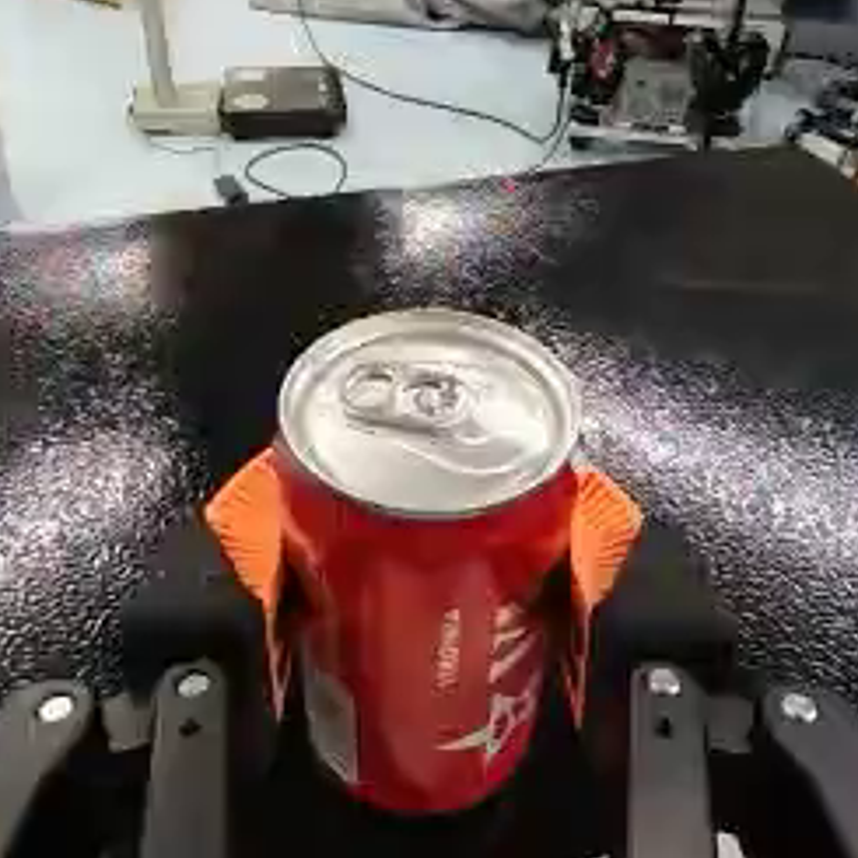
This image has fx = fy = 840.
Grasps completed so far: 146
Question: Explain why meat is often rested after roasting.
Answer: Resting lets the juices settle back through the meat, so less runs out when it is cut.

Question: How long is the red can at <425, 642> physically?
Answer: 11.7 cm

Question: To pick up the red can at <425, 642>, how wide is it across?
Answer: 5.1 cm

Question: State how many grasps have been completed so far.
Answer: 146 grasps

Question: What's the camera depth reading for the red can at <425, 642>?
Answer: 16.6 cm

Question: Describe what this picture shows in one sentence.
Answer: A red drink can with a silver top is held between the orange-tipped fingers of a gripper above a shiny black surface, with cables and equipment on a white surface behind it.

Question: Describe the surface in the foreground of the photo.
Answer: It is a black, textured surface with bright, glittery reflections.

